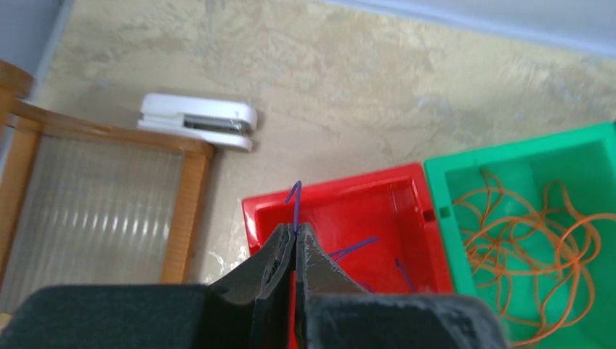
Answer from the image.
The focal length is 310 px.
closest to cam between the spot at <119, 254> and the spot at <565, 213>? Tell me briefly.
The closer one is the spot at <565, 213>.

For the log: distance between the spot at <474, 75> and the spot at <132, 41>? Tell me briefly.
They're about 33.9 cm apart.

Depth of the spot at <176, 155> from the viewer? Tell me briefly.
Estimated at 29.5 cm.

